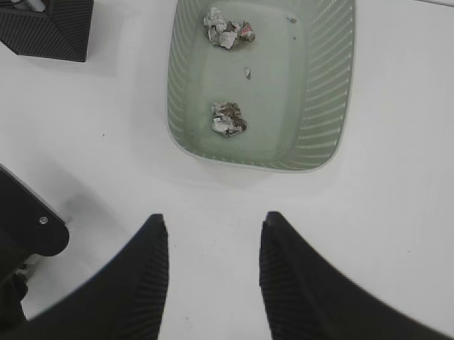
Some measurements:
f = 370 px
[INFO] Vertical direction from the tool axis to the pen holder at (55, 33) in wrist view: up
[INFO] side offset from the jaws to the pen holder: 13.1 cm left
[INFO] the basket at (293, 101) fingertip range: 30.3 cm
[INFO] TCP approach distance the pen holder: 23.7 cm
